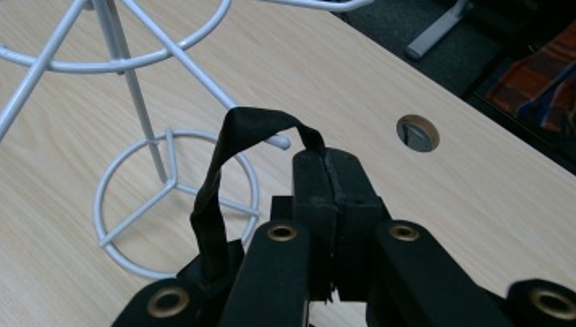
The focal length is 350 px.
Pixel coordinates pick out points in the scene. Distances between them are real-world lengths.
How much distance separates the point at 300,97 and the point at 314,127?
3.9 cm

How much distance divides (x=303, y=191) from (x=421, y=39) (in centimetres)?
134.8

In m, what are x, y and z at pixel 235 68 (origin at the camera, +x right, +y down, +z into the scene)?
(-0.058, -0.104, 0.384)

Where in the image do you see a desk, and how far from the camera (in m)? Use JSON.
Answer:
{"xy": [353, 83], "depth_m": 0.398}

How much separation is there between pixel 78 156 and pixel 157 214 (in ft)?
0.302

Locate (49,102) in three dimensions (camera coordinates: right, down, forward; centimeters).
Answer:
(-22.6, -5.8, 33.2)

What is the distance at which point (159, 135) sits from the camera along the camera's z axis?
32.8 cm

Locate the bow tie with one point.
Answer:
(209, 188)

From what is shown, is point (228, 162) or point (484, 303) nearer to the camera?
point (484, 303)

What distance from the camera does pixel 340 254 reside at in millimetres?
83

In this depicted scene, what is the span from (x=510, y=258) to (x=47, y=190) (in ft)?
1.355

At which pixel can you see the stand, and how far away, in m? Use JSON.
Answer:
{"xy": [135, 83], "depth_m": 0.184}

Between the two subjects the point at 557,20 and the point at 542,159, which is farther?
the point at 557,20

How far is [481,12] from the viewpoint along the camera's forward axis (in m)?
1.425

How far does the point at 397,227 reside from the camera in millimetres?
75

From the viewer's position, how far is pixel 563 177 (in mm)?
378

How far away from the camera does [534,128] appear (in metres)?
1.070

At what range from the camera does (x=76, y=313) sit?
255 mm

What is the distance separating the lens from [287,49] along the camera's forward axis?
0.408m

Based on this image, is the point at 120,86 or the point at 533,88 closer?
the point at 120,86
